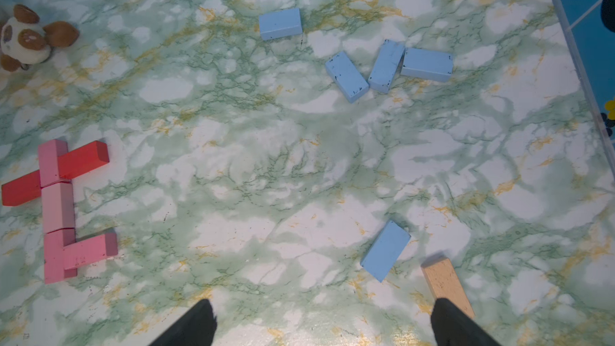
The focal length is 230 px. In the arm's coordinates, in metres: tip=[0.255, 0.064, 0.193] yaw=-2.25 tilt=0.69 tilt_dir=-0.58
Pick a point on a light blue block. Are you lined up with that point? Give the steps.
Light blue block: pixel (385, 250)
Going straight down, the gripper lands at: (329, 263)
Error right in the picture ≈ 0.063 m
Error up in the picture ≈ 0.016 m
Picture right, in the arm's axes = (cos(yaw), sin(yaw)) = (cos(-2.25), sin(-2.25)) = (-0.628, -0.778)
Picture up, in the arm's axes = (-sin(yaw), cos(yaw)) = (0.778, -0.628)
Move = error right × picture right + error up × picture up = 0.063 × (-0.628, -0.778) + 0.016 × (0.778, -0.628) = (-0.027, -0.059) m
New position = tip + move = (0.255, 0.064) + (-0.027, -0.059) = (0.228, 0.005) m
Distance to move = √((-0.027)² + (-0.059)²) = 0.065 m
Lined up (within 0.02 m)? 0.065 ≥ 0.02, so no
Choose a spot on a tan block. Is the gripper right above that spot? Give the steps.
Tan block: pixel (444, 286)
Going straight down, the gripper lands at: (329, 263)
Error right in the picture ≈ 0.124 m
Error up in the picture ≈ -0.020 m
Picture right, in the arm's axes = (cos(yaw), sin(yaw)) = (cos(-2.25), sin(-2.25)) = (-0.628, -0.778)
Picture up, in the arm's axes = (-sin(yaw), cos(yaw)) = (0.778, -0.628)
Move = error right × picture right + error up × picture up = 0.124 × (-0.628, -0.778) + (-0.020) × (0.778, -0.628) = (-0.093, -0.084) m
New position = tip + move = (0.255, 0.064) + (-0.093, -0.084) = (0.162, -0.020) m
Distance to move = √((-0.093)² + (-0.084)²) = 0.125 m
Lined up (within 0.02 m)? 0.125 ≥ 0.02, so no
